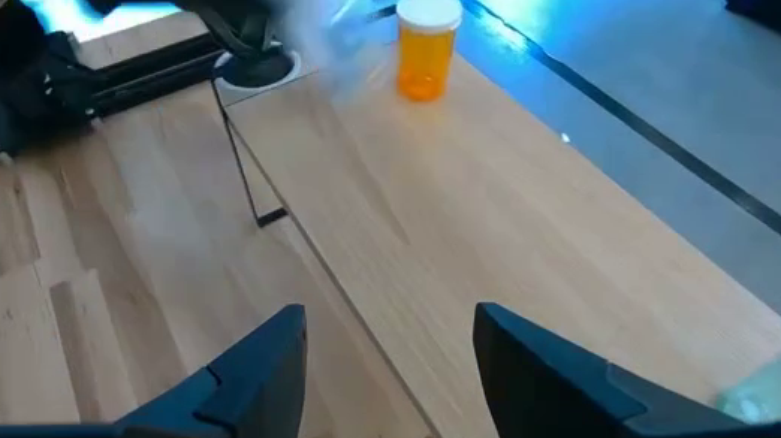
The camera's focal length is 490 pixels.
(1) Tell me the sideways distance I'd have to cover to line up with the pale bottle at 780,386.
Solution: To line the gripper up with the pale bottle at 780,386, it needs to move 16.7 centimetres right.
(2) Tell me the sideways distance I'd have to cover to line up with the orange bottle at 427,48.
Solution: To line the gripper up with the orange bottle at 427,48, it needs to move 4.3 centimetres right.
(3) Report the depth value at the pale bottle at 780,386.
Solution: From the viewpoint of this photo, the pale bottle at 780,386 is 19.9 centimetres away.
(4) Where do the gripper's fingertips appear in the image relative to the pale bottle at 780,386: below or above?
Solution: In the image, the gripper's fingertips are above the pale bottle at 780,386.
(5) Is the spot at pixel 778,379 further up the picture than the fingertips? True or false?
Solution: False.
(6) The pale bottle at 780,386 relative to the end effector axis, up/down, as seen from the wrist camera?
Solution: The vertical component of the pale bottle at 780,386's offset from the gripper axis, in the wrist image, is 7.1 centimetres down.
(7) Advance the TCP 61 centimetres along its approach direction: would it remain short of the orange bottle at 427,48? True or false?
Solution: false
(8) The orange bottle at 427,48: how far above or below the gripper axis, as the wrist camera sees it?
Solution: The up/down move of the end effector in its own frame that lines it up with the orange bottle at 427,48 is 6.3 centimetres up.
